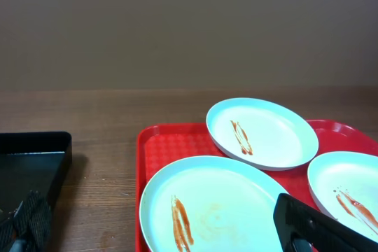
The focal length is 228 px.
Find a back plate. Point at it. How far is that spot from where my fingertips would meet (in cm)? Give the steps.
Where the fingertips would meet: at (159, 206), depth ≈ 9.5 cm
Back plate: at (263, 133), depth ≈ 40.9 cm
Forward = object depth − fingertip depth = 40.9 − 9.5 = 31.4 cm
Right of the fingertips ≈ 18.4 cm
Down from the fingertips ≈ -2.2 cm
Total distance = √(forward² + right² + down²) = √(31.4² + 18.4² + (-2.2)²) = 36.5 cm
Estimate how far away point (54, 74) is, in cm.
56.4
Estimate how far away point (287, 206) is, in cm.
8.6
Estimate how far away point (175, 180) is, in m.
0.314
